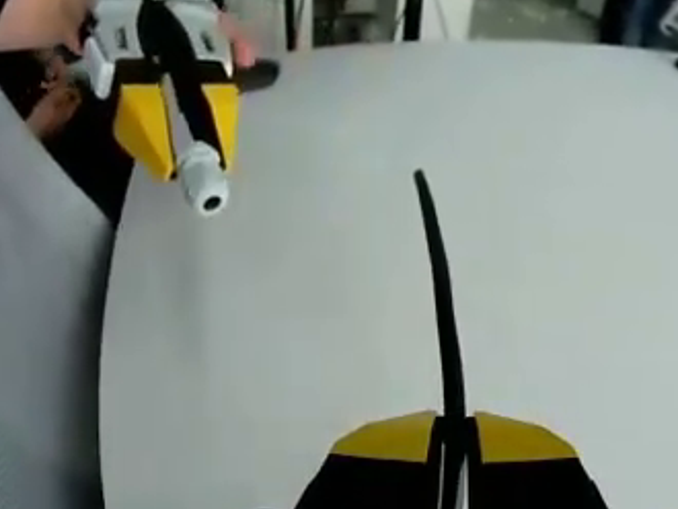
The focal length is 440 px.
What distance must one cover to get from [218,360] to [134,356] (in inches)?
2.38

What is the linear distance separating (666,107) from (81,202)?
73.6 cm

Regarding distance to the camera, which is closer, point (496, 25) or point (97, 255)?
point (97, 255)

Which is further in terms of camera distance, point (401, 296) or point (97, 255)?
point (97, 255)

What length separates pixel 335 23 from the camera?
2228 millimetres

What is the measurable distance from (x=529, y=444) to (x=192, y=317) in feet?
0.789

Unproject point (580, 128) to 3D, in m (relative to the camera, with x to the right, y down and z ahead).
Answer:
(0.272, -0.143, 0.428)

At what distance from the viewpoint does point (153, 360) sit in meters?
0.260

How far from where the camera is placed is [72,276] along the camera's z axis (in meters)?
0.306

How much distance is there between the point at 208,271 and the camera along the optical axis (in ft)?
1.010

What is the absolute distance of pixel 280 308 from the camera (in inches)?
11.19

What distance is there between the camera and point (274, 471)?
21.3 centimetres

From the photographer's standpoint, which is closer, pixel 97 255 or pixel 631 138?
pixel 97 255

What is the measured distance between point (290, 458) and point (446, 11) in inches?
78.61

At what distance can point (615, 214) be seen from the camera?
329mm

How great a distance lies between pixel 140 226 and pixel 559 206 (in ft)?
1.174

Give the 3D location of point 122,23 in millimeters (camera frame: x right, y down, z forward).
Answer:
(-128, -119, 196)

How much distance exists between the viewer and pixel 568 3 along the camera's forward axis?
337.1 cm

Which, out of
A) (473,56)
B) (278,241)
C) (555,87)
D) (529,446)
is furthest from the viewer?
(473,56)

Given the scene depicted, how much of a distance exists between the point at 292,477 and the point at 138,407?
0.338 feet

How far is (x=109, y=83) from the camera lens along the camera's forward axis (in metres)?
0.184

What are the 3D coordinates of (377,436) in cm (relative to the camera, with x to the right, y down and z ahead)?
(0.7, 4.4, 9.9)

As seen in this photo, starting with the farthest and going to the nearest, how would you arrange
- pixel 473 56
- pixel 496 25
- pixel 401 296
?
1. pixel 496 25
2. pixel 473 56
3. pixel 401 296
